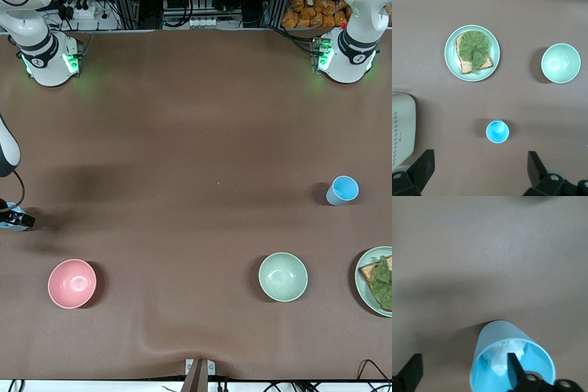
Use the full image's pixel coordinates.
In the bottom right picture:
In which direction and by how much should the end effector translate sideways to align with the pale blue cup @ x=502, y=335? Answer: The side-to-side move that centers the gripper on the pale blue cup @ x=502, y=335 is 3.7 cm to the right.
